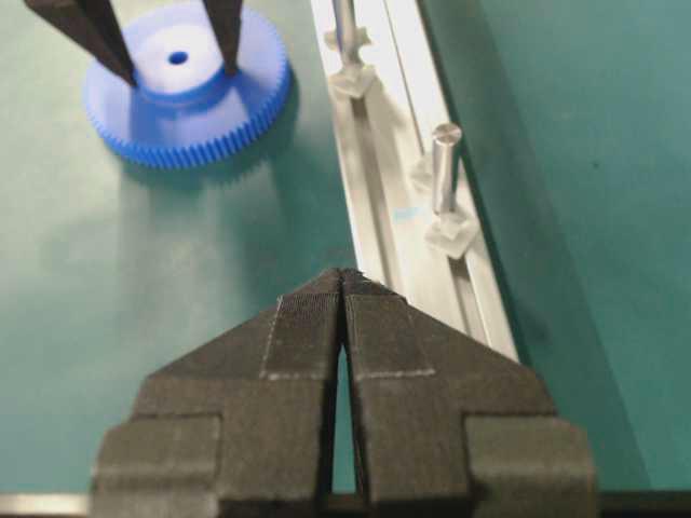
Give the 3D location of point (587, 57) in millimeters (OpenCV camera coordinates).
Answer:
(141, -121, 401)

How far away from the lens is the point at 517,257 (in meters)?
0.34

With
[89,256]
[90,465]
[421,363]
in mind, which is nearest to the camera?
[421,363]

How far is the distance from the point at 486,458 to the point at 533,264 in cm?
27.4

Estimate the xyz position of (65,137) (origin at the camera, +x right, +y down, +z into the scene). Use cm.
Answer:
(-16.2, -7.7, 41.2)

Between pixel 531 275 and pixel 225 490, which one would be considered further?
pixel 531 275

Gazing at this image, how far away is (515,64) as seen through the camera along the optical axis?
404mm

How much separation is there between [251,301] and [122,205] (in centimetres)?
9.8

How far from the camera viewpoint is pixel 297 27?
437mm

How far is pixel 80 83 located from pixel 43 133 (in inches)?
1.62

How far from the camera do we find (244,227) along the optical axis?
36.7 cm

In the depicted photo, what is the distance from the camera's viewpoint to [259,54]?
1.331ft

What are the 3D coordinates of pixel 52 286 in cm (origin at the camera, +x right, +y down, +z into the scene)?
(-14.9, 0.9, 36.2)

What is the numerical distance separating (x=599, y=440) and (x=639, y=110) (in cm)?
18.7

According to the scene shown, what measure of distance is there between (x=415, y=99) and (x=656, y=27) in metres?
0.16

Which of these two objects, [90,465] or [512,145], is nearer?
[90,465]

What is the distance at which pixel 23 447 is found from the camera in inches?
12.60

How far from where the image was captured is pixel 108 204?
1.261ft

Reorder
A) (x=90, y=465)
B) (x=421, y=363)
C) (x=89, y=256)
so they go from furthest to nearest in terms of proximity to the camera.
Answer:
(x=89, y=256), (x=90, y=465), (x=421, y=363)

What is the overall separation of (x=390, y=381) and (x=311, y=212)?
0.28 meters

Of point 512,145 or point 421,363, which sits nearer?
point 421,363

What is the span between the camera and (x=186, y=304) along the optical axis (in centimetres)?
34.8

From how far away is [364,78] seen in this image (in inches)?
14.78
